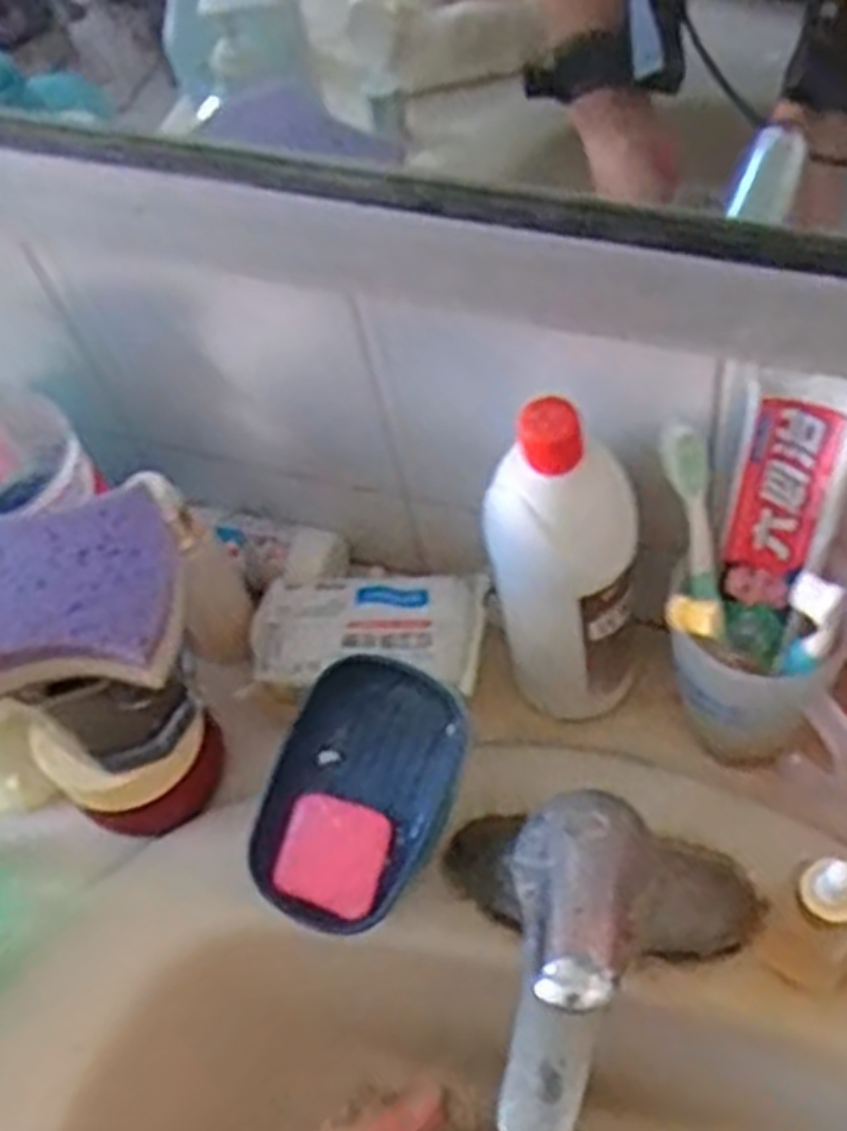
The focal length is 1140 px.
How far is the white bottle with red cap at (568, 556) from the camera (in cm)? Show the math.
Endpoints: (560, 395), (560, 720)
Physical span ≈ 14.3 cm
Span in pixels = 720 − 395 = 325 px
Distance = focal length × physical span ÷ span in pixels = 1140 × 14.3 ÷ 325 = 50.2 cm
